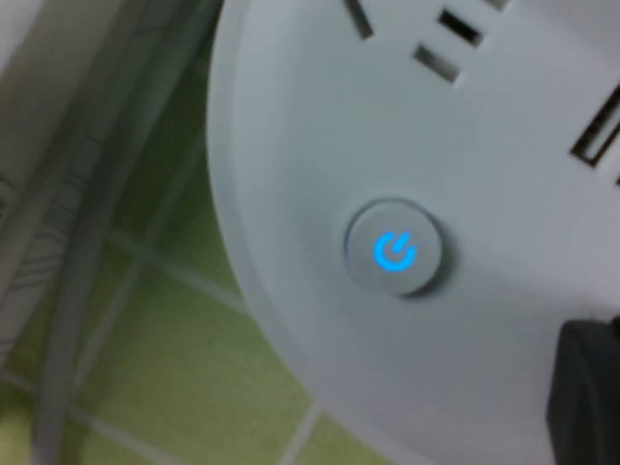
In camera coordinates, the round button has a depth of 11.9 centimeters.
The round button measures 1.5 centimeters across.
